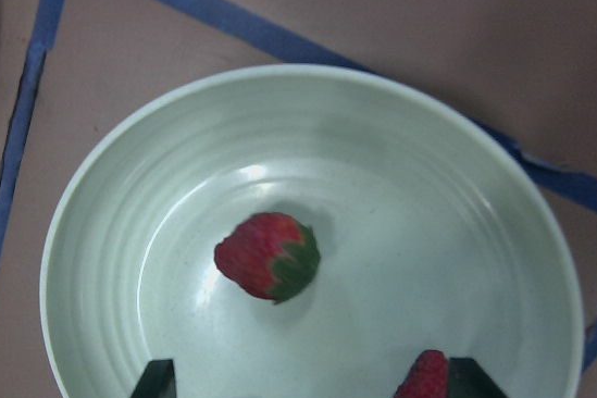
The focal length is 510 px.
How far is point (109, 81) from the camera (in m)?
0.19
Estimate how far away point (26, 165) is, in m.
0.21
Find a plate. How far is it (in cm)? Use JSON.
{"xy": [79, 236], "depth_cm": 19.6}
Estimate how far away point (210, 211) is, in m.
0.19
